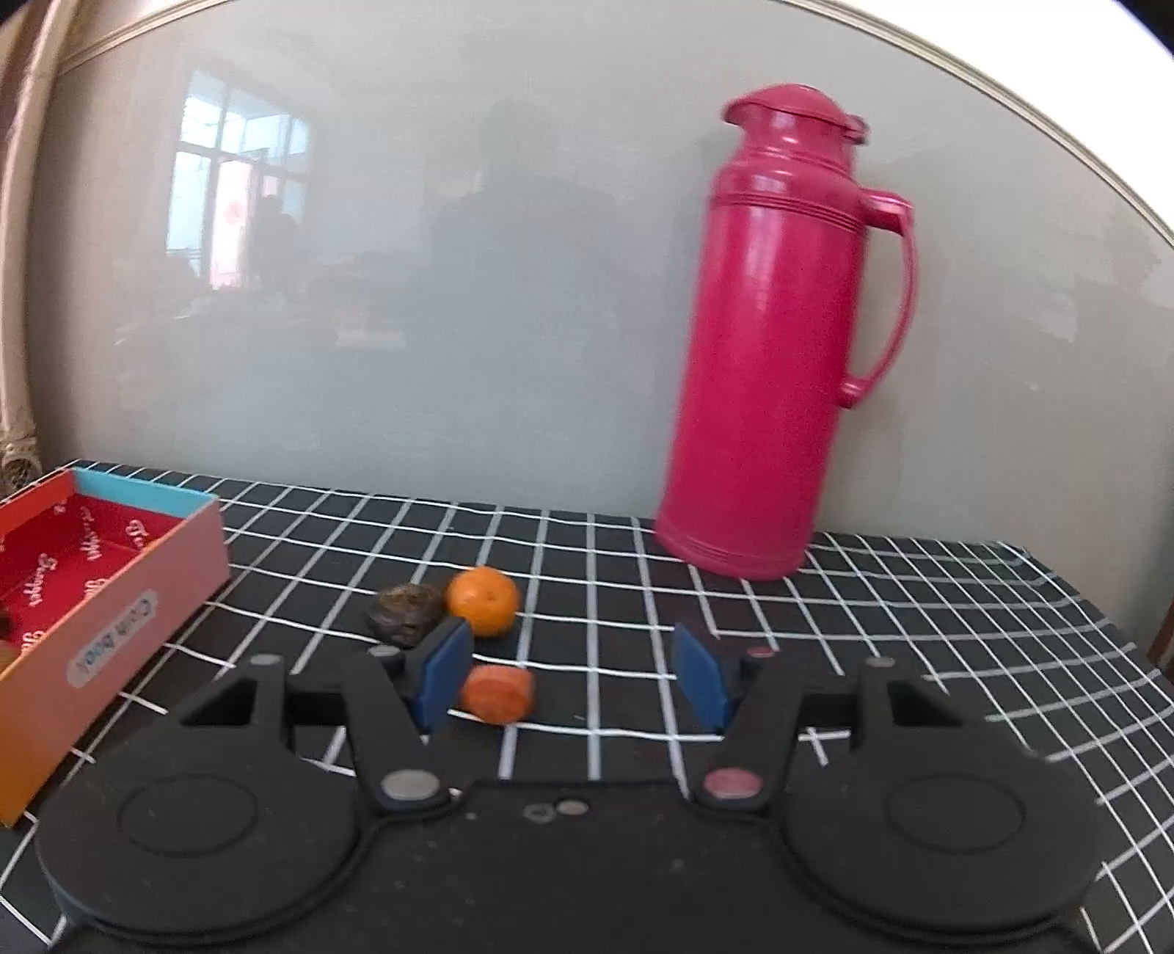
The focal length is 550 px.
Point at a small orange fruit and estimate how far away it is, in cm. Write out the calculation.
Position in the image: (478, 594)
Edge pixels: (457, 574), (512, 625)
Apparent size = sqrt((512 - 457)^2 + (625 - 574)^2) = 75 px
True size: about 4.1 cm
Depth = focal length * true size / apparent size = 550 * 4.1 / 75 = 30.1 cm
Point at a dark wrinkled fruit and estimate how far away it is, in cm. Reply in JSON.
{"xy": [405, 610], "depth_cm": 27.1}
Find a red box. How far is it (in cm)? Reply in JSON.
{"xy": [108, 561], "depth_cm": 28.3}
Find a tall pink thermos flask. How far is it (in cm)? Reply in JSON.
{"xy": [768, 382], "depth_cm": 35.7}
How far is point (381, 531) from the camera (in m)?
0.399
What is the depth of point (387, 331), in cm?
44.4
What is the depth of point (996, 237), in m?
0.400
